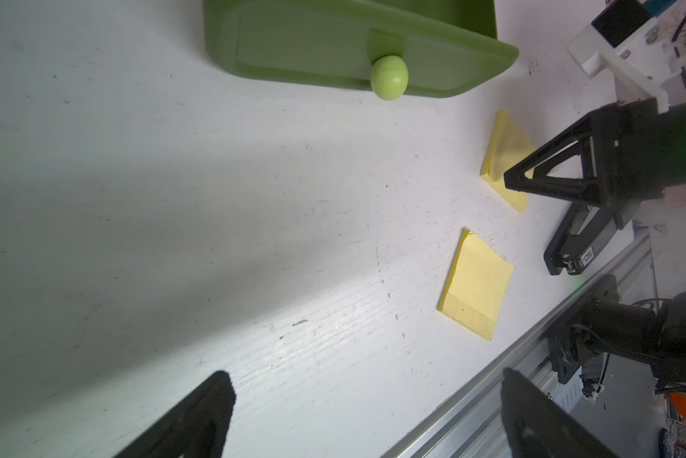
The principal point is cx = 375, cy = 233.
Q1. With the camera at the origin and axes x right, y up, z forward, what are the coordinates of the yellow sticky note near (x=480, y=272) in meters?
A1. 0.107, -0.036, 0.264

Q2. Report the vector from the camera to the round light-green knob as three numbers in meters, with axes x right, y up, z forward.
A2. 0.009, 0.092, 0.158

